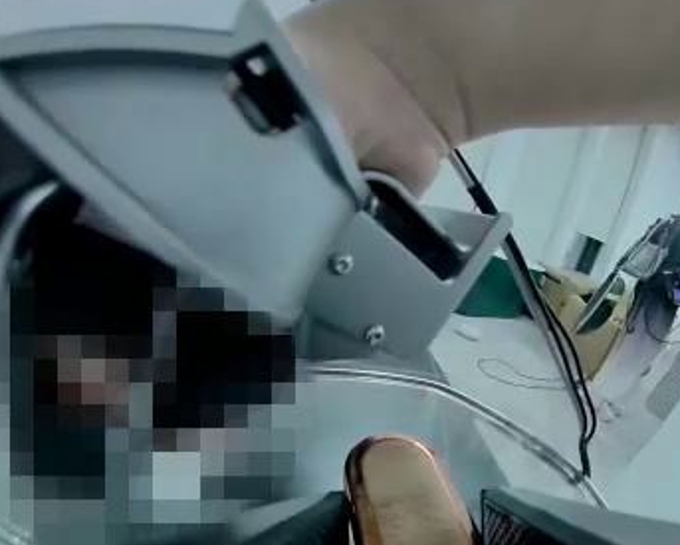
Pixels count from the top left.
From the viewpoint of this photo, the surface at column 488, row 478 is 142 millimetres away.
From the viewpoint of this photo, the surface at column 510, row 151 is 2608 millimetres away.
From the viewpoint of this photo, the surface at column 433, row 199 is 2886 millimetres away.
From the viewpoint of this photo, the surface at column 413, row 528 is 49 millimetres away.
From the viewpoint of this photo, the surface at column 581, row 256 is 2968 millimetres away.
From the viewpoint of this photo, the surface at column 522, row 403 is 1302 millimetres away.
